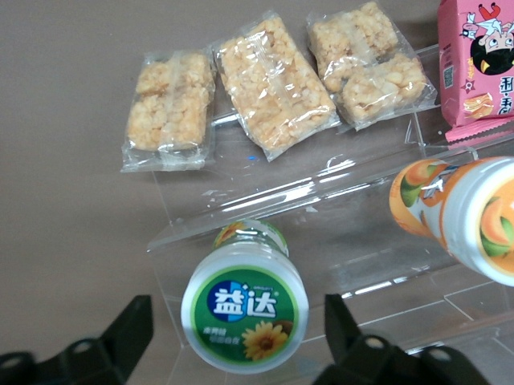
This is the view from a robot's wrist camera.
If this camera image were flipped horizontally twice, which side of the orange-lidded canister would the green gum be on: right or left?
left

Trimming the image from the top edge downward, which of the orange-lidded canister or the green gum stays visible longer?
the green gum

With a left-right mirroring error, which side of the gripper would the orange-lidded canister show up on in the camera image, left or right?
left

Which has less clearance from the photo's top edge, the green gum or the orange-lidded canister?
the orange-lidded canister

